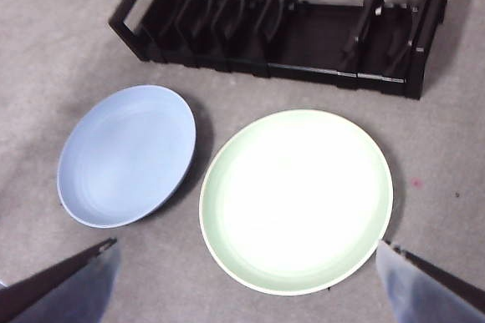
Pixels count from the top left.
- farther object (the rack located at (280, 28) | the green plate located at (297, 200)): rack
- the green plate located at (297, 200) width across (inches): 7.9
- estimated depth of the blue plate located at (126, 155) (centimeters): 49.8
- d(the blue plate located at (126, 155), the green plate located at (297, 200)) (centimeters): 24.1
